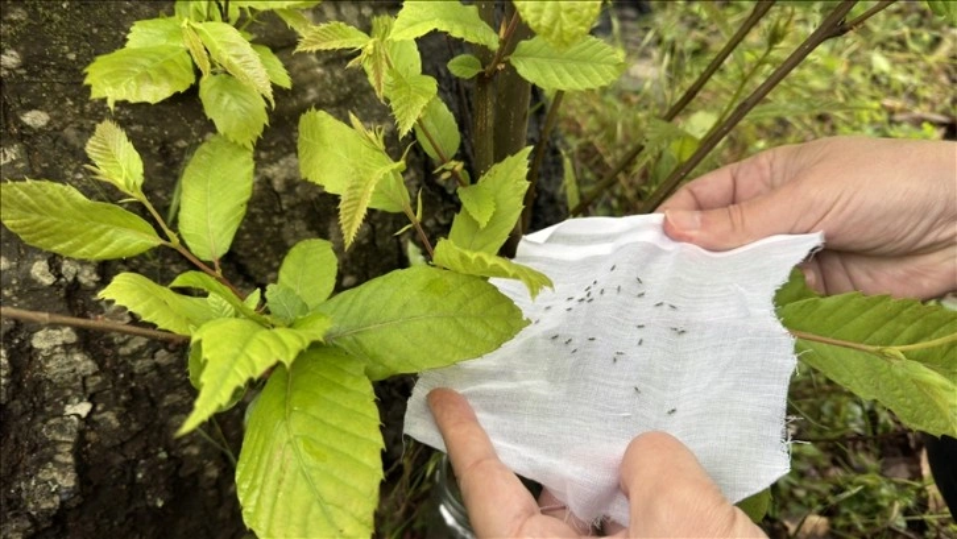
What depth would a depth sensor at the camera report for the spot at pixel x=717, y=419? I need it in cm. 32.0 centimeters
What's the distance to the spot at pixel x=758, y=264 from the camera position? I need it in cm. 36.3 centimeters
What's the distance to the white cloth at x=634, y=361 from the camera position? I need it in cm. 34.5 centimeters
